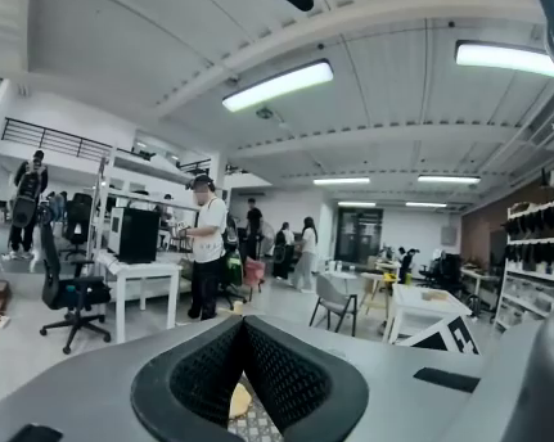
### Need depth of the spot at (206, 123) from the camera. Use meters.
2.943m

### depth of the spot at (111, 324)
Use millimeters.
1411mm

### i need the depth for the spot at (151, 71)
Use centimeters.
162.9cm

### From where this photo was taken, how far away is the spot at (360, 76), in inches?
71.2in

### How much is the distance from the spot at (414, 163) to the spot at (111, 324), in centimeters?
562.3cm

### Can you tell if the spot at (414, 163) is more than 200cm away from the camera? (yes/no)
yes

